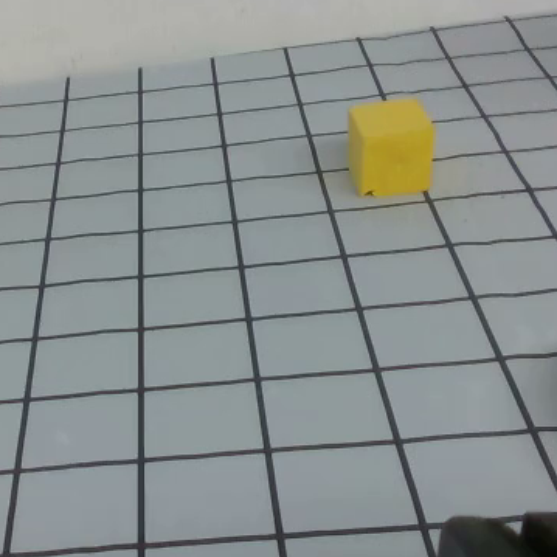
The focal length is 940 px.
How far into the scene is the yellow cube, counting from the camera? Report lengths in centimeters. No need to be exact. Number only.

47

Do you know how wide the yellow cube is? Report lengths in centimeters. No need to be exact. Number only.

4

